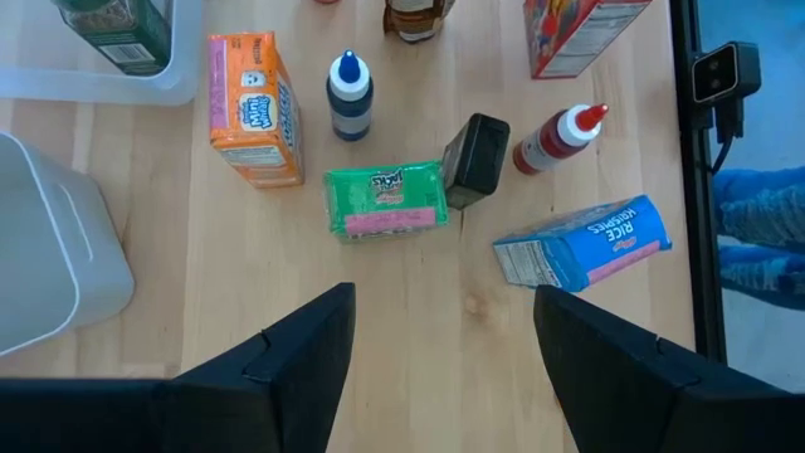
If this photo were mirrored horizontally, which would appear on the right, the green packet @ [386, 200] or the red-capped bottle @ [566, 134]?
the green packet
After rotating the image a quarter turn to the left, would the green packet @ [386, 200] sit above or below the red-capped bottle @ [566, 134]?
below
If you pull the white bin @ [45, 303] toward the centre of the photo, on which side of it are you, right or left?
right
